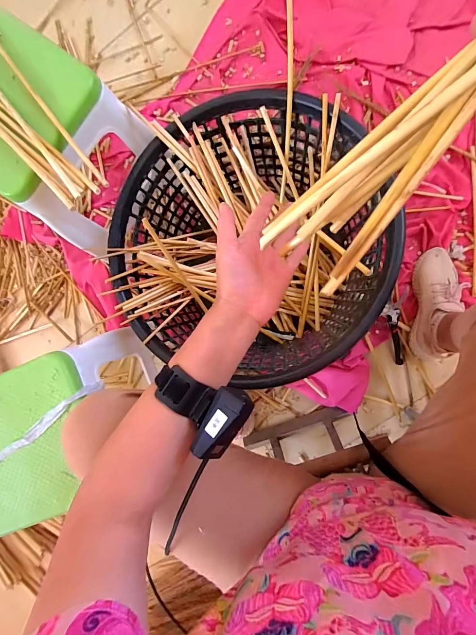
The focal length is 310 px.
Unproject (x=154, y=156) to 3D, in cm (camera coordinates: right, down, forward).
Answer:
(-15.4, -29.8, 57.4)

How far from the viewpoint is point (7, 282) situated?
2.799 feet

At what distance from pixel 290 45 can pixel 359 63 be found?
0.365 meters

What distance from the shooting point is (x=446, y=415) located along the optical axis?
14.46 inches

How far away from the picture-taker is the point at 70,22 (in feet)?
2.755

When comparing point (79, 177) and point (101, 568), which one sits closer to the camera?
point (101, 568)

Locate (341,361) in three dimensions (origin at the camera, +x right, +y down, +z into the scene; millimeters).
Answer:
(235, 99, 700)

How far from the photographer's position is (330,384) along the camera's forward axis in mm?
701

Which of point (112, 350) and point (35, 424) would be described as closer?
point (35, 424)

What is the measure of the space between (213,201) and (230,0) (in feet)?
1.918

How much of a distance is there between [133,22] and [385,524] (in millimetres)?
1176

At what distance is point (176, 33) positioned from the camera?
2.621ft

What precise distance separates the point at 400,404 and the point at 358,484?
373 mm

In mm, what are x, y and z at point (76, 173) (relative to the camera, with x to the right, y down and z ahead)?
(-240, -214, 461)

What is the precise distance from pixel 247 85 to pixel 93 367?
75.6cm

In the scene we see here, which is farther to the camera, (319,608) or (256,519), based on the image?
(256,519)

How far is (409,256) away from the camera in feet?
2.335

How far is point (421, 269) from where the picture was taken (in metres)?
0.667

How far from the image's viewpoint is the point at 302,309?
0.647 meters

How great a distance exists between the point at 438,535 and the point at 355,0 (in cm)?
103.8

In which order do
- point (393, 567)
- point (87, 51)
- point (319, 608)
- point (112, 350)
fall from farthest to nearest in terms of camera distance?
point (87, 51) > point (112, 350) > point (393, 567) > point (319, 608)

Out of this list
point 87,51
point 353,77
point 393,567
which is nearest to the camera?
point 393,567

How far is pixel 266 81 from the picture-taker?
773 millimetres
